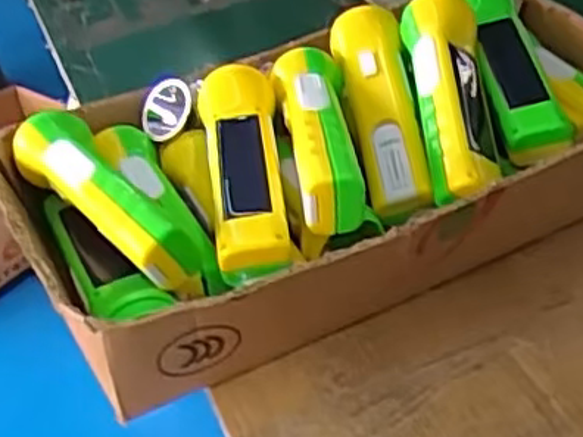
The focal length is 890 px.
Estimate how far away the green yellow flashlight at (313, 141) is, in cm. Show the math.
Endpoints: (301, 46), (342, 234)
True size ≈ 12.2 cm
Size in the image = √((342 - 301)² + (234 - 46)²) = 192 px
Depth = focal length · true size / size in the image = 890 · 12.2 / 192 = 56.6 cm
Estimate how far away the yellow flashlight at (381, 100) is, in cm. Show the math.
Endpoints: (357, 6), (402, 222)
True size ≈ 14.6 cm
Size in the image = √((402 - 357)² + (222 - 6)²) = 221 px
Depth = focal length · true size / size in the image = 890 · 14.6 / 221 = 58.8 cm
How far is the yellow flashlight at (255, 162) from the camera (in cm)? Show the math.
Endpoints: (227, 64), (262, 276)
True size ≈ 13.3 cm
Size in the image = √((262 - 227)² + (276 - 64)²) = 215 px
Depth = focal length · true size / size in the image = 890 · 13.3 / 215 = 55.1 cm
